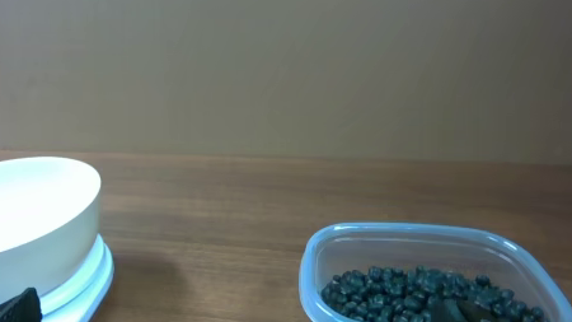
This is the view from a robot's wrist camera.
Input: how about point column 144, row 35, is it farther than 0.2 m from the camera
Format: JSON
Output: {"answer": true}
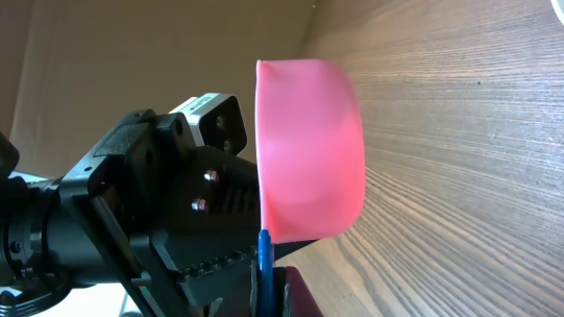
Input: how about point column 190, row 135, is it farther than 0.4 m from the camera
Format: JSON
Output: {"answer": false}
